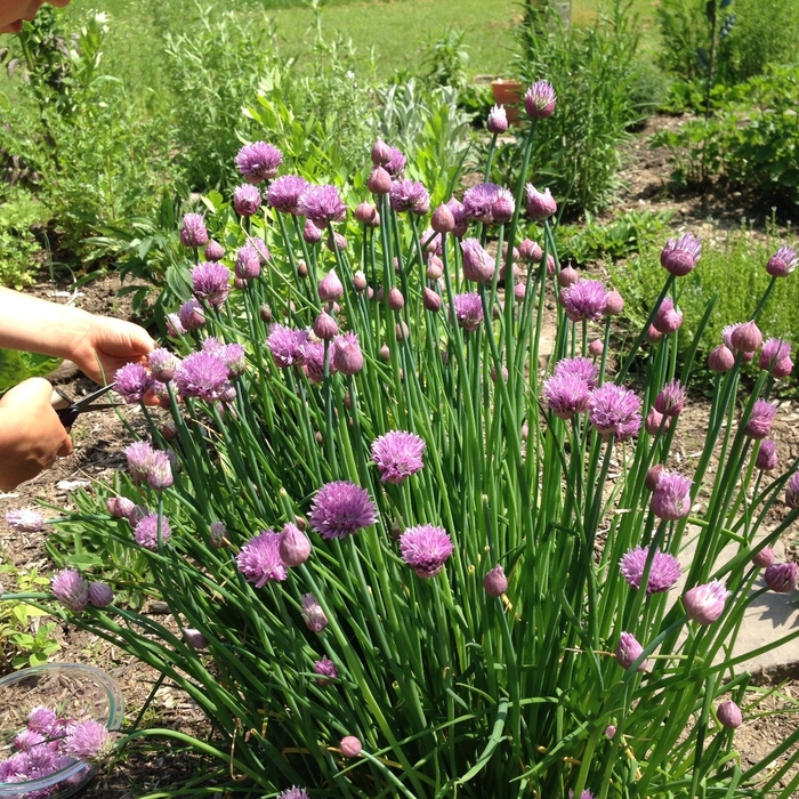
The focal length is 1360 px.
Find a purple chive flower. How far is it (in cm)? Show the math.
Location: (341, 509)
Edge pixels: (308, 516), (372, 503)
Apparent size = √((372 − 308)² + (516 − 503)²) = 65 px
Real size ≈ 3.6 cm
Depth = focal length × real size / apparent size = 1360 × 3.6 / 65 = 75.3 cm
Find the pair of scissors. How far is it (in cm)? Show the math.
Location: (79, 405)
Edge pixels: (55, 410), (121, 403)
Apparent size = √((121 − 55)² + (410 − 403)²) = 66 px
Real size ≈ 5.4 cm
Depth = focal length × real size / apparent size = 1360 × 5.4 / 66 = 111.3 cm
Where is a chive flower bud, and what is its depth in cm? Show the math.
Location: (705, 602)
Edge pixels: (687, 615), (726, 587)
Apparent size = √((726 − 687)² + (615 − 587)²) = 48 px
Real size ≈ 2.6 cm
Depth = focal length × real size / apparent size = 1360 × 2.6 / 48 = 73.7 cm
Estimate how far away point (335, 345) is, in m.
0.804
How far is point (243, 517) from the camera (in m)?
0.960
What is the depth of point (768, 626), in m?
1.140
